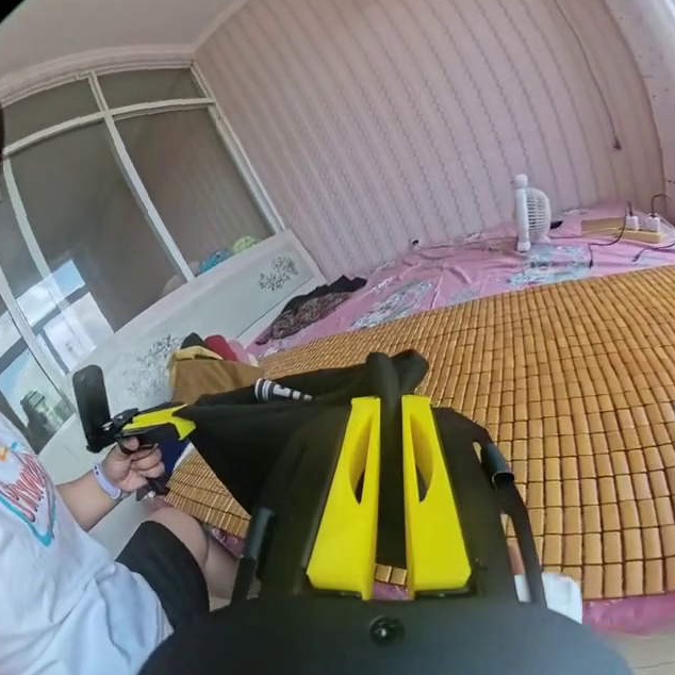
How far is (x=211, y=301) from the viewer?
1641 millimetres

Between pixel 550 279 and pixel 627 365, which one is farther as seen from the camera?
pixel 550 279

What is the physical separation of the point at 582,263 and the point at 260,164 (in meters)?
2.092

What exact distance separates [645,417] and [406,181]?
68.61 inches

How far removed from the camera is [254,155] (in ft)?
6.513

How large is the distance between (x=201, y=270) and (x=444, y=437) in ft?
6.448

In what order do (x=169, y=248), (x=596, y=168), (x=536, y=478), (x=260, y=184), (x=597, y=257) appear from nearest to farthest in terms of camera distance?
1. (x=536, y=478)
2. (x=597, y=257)
3. (x=596, y=168)
4. (x=169, y=248)
5. (x=260, y=184)

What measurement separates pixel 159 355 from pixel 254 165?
1.497 metres

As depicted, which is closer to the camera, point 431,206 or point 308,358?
point 308,358

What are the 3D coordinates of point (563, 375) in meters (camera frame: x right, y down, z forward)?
(0.390, 0.051, 0.420)

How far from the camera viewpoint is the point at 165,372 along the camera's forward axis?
1361 millimetres

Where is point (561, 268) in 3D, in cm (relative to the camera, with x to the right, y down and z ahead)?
(68.5, -25.0, 76.9)

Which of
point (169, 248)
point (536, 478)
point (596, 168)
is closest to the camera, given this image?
point (536, 478)

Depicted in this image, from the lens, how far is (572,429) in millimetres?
324

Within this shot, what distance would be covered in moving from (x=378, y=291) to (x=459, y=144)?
954mm

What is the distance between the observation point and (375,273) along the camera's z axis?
178.3 cm

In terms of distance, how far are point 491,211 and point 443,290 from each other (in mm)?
871

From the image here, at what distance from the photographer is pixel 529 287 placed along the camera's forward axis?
75.0cm

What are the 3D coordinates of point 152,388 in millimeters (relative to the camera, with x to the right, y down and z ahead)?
(-883, 199, 1284)

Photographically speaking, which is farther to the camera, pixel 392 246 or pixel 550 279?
pixel 392 246

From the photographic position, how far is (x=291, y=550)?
2.23 inches

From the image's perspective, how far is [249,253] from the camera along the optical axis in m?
1.906

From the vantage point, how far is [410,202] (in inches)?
67.81
